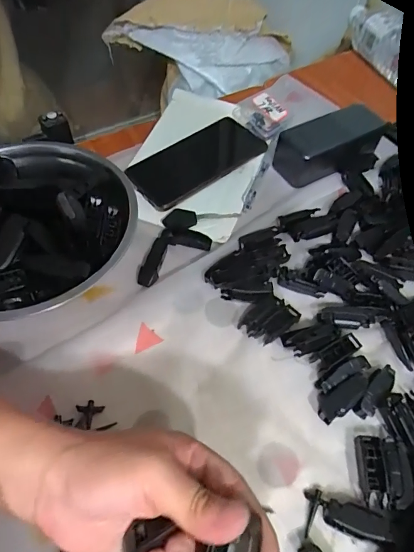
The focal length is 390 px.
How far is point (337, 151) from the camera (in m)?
0.439
